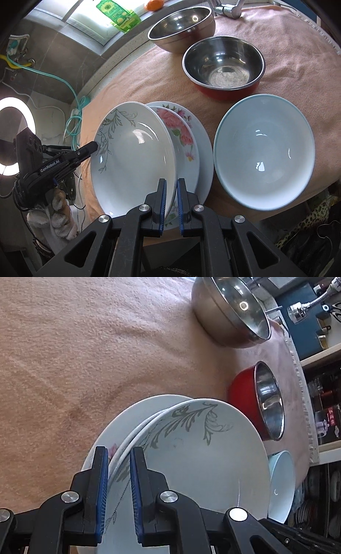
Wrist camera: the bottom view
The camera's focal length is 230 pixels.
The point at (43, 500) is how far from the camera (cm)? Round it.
Approximately 14 centimetres
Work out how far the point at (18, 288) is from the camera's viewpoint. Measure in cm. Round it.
Approximately 15 centimetres
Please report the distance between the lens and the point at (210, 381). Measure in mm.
Approximately 292 millimetres
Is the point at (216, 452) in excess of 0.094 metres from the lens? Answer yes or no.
Yes
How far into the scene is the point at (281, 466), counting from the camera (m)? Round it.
Approximately 0.30 metres
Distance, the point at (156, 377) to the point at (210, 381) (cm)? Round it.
Approximately 9 centimetres
